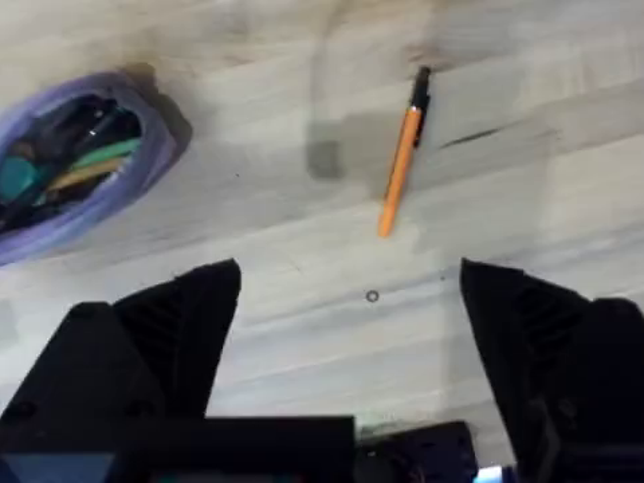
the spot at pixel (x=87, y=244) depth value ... 45.8 centimeters
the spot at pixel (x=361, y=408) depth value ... 49.3 centimeters
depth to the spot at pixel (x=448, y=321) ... 45.5 centimeters
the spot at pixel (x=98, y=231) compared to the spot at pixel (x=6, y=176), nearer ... the spot at pixel (x=6, y=176)
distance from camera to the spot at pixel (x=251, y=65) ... 39.8 centimeters
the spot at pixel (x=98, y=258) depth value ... 46.1 centimeters
